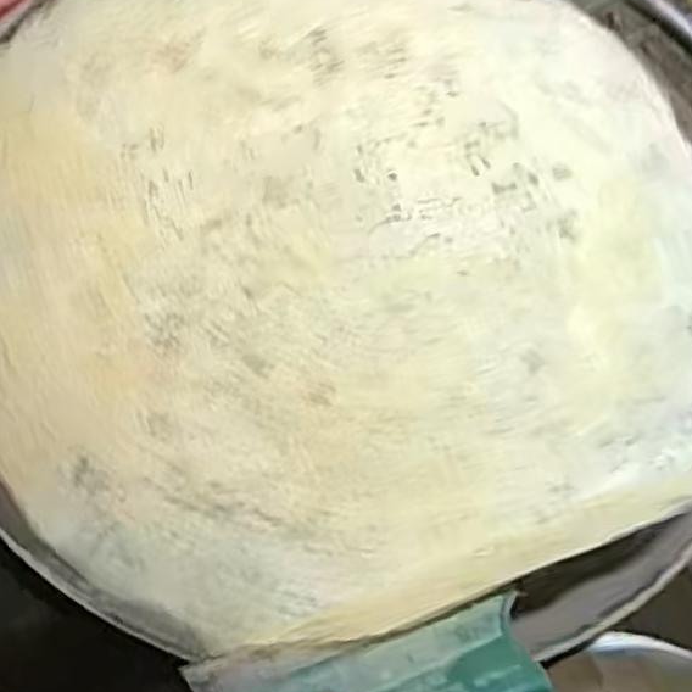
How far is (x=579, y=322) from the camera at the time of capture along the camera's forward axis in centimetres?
62.8

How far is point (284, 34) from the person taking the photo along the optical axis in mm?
677

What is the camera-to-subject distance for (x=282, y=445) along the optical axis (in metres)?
0.54

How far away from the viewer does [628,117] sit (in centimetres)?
71.3

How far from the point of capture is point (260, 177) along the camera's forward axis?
24.30 inches

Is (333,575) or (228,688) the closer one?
(228,688)

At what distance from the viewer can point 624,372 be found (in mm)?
623

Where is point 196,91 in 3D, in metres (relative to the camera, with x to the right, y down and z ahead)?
(-0.124, -0.208, 0.638)

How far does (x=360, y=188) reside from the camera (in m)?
0.63

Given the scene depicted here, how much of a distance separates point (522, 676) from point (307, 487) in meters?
0.17

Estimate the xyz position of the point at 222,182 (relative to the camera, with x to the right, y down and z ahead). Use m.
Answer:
(-0.098, -0.127, 0.608)

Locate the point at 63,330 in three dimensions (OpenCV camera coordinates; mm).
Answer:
(-200, -11, 535)

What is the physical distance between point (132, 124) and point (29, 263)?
0.475ft

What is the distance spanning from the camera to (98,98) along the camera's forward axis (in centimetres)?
61.6

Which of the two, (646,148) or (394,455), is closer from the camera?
(394,455)

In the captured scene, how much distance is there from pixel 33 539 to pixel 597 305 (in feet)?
1.41

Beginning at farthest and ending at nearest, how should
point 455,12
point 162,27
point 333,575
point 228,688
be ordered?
1. point 455,12
2. point 162,27
3. point 333,575
4. point 228,688

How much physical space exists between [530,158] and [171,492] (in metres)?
0.39

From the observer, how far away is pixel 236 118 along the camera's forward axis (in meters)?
0.63

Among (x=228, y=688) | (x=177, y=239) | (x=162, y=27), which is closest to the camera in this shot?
(x=228, y=688)

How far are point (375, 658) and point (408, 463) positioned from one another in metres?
0.14

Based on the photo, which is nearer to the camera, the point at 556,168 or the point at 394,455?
the point at 394,455

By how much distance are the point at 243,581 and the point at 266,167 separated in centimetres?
31.1
